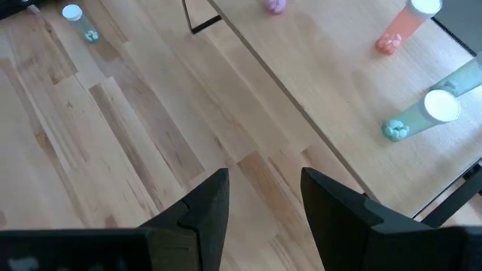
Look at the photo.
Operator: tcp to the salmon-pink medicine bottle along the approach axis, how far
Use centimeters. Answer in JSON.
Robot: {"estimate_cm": 13.6}
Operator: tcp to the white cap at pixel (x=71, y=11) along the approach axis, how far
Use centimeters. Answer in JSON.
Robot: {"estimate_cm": 32.6}
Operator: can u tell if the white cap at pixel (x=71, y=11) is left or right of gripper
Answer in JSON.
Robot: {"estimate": "left"}
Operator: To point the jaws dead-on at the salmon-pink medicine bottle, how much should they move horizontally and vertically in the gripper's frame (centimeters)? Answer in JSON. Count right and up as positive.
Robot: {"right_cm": 13.9, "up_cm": 7.9}
